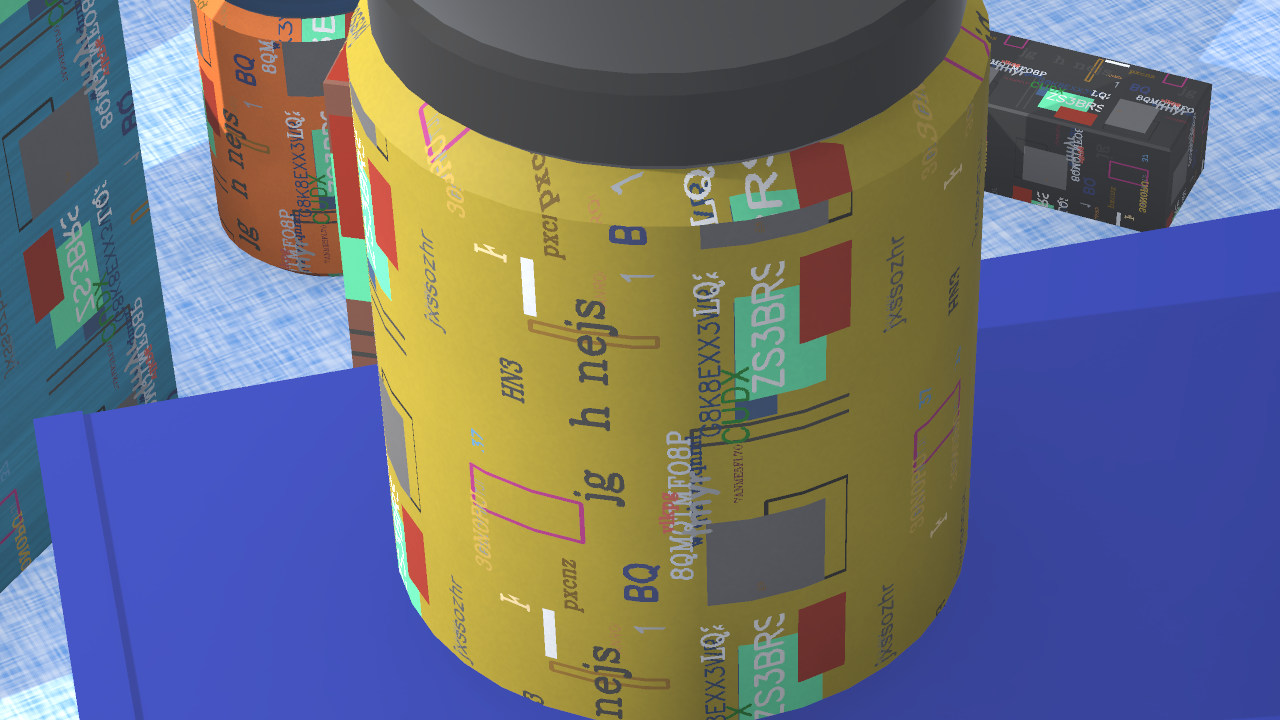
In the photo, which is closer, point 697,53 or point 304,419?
point 697,53

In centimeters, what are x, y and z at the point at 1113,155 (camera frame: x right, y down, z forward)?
(15.3, -6.6, 107.6)

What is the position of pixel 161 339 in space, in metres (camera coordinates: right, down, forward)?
(-0.145, -0.006, 1.007)

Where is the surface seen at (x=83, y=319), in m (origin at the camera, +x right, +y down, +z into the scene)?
(-0.161, -0.012, 0.966)

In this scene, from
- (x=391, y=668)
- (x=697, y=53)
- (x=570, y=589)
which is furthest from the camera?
(x=391, y=668)

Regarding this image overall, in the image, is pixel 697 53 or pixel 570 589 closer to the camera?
pixel 697 53

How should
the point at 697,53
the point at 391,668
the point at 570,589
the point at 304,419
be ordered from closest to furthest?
the point at 697,53
the point at 570,589
the point at 391,668
the point at 304,419

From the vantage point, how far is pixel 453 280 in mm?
447

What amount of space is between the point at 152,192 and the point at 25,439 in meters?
0.182

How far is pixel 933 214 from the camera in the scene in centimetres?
44.8

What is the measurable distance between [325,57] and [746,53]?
24.12 inches

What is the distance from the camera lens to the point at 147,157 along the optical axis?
1.138 metres

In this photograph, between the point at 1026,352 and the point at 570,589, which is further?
the point at 1026,352

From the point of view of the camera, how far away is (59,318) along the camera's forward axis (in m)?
0.955

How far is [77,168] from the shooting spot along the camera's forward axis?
0.940 meters

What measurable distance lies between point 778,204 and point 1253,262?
17.2 cm

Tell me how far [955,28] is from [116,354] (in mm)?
579

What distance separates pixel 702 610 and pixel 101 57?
0.504 meters

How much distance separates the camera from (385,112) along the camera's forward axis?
1.464ft

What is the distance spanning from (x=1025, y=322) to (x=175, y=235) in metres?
0.582

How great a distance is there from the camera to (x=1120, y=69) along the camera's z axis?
1100 mm

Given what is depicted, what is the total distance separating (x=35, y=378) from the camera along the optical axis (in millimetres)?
954

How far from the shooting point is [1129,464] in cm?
53.7
